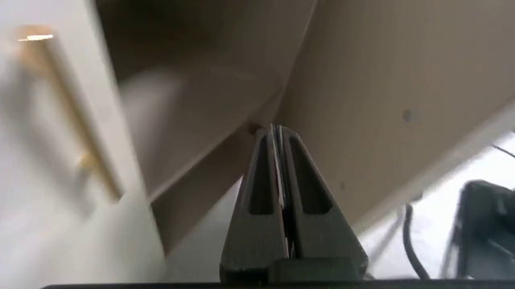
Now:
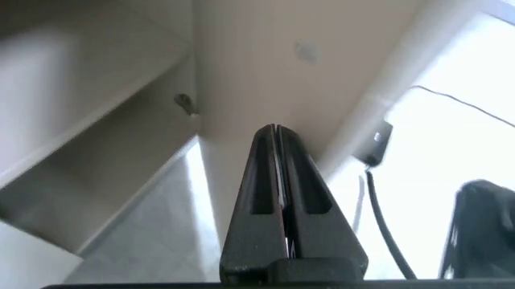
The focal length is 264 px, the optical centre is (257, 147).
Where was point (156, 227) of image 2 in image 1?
[212, 242]
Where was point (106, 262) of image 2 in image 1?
[171, 270]
